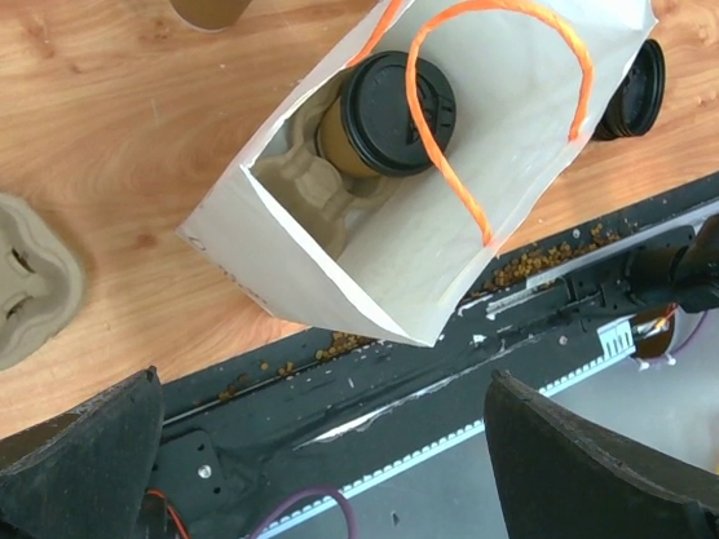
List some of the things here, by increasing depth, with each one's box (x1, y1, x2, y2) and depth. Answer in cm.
- white paper bag: [178, 0, 656, 345]; 32.1 cm
- coffee cup: [317, 52, 456, 178]; 39.0 cm

